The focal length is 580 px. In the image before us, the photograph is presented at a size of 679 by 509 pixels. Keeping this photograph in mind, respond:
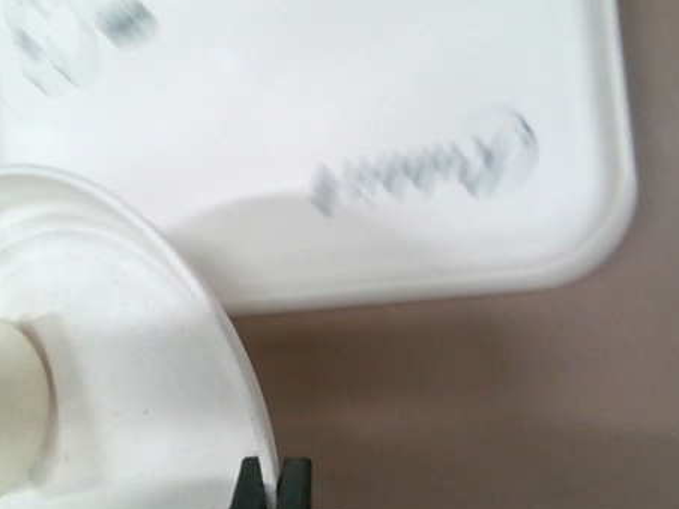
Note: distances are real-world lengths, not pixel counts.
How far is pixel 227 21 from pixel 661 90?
0.172m

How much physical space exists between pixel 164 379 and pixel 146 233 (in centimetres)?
4.9

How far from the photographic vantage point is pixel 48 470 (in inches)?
8.08

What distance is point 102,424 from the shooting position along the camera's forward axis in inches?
7.68

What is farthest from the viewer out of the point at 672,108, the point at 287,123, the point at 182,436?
the point at 287,123

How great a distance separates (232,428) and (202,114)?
147 millimetres

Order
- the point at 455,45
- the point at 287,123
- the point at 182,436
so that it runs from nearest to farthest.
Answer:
the point at 182,436 → the point at 455,45 → the point at 287,123

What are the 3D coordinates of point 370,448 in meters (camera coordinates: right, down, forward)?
(0.012, 0.079, 0.235)

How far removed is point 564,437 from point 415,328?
0.218ft

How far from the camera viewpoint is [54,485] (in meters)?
0.204

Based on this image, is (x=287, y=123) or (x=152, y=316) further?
(x=287, y=123)

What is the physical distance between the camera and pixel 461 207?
22.0 centimetres

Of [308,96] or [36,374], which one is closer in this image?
[36,374]

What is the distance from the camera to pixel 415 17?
22.7cm

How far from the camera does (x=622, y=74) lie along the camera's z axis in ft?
0.672

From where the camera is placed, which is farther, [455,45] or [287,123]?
[287,123]

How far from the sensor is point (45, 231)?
7.58 inches

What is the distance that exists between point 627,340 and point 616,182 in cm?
5.5

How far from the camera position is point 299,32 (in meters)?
0.243

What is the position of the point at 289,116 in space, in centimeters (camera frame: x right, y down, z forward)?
(-2.1, -5.8, 24.4)

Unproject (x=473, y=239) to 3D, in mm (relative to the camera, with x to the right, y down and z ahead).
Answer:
(49, -5, 218)

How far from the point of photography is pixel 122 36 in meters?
0.273
